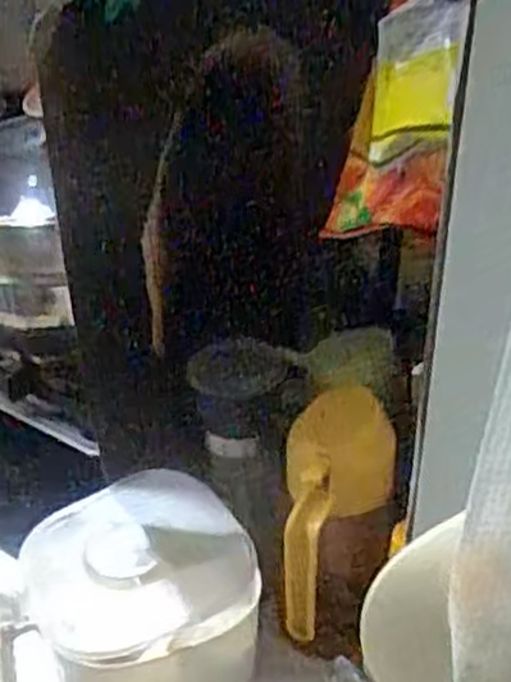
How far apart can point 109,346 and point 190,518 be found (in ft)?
0.984

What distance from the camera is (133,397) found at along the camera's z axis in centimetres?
88.9

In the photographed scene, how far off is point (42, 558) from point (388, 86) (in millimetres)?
349

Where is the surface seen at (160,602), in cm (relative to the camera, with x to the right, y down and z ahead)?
(-5.5, 15.3, 52.8)

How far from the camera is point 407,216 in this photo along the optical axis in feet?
1.767

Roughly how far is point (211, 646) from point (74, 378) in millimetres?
409

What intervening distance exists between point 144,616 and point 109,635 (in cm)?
2.3

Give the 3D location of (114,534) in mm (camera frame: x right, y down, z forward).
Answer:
(-89, 122, 573)

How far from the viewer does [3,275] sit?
797 millimetres

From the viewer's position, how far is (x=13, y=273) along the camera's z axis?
78.8cm

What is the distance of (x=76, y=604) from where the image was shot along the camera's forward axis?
54.0 centimetres

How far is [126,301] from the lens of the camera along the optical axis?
0.796m

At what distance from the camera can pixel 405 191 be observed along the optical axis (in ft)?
1.726

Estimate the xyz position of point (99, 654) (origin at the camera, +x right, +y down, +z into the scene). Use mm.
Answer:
(-90, 180, 509)

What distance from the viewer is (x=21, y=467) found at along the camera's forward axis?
3.201ft

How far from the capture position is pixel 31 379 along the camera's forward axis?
882 mm
